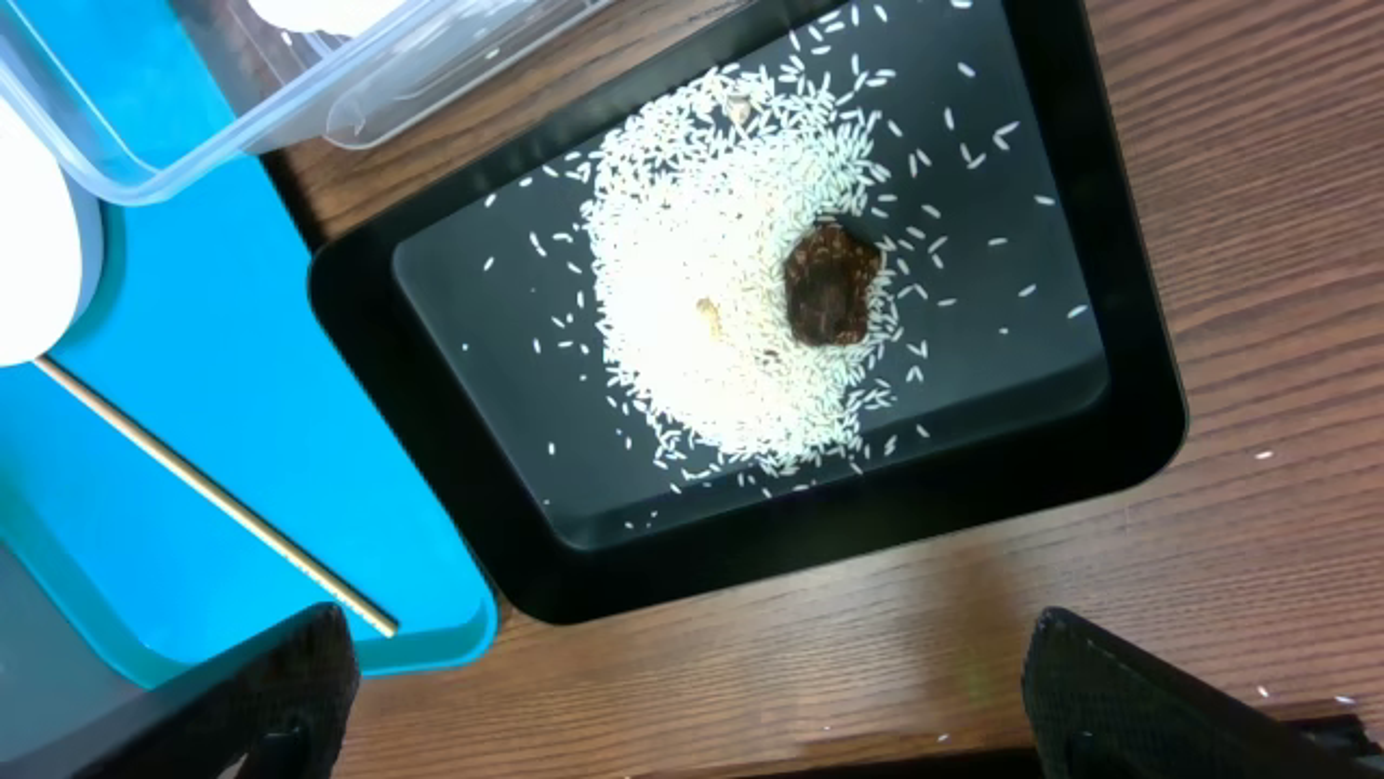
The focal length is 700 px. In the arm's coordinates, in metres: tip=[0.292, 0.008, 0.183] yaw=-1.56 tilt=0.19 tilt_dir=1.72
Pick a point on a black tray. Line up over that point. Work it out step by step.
Black tray: at (1049, 414)
Spot straight below the gripper: (782, 267)
Error right in the image ≈ 0.105 m
Error up in the image ≈ -0.052 m
Image right, in the arm's axes = (cos(yaw), sin(yaw)) = (cos(-1.56), sin(-1.56)) = (0.011, -1.000)
Image up, in the arm's axes = (-sin(yaw), cos(yaw)) = (1.000, 0.011)
Move = error right × image right + error up × image up = 0.105 × (0.011, -1.000) + (-0.052) × (1.000, 0.011) = (-0.051, -0.106) m
Goal = tip + move = (0.292, 0.008) + (-0.051, -0.106) = (0.241, -0.098) m
Length of the move = √((-0.051)² + (-0.106)²) = 0.118 m
Lined up already (within 0.02 m)? 0.118 ≥ 0.02, so no
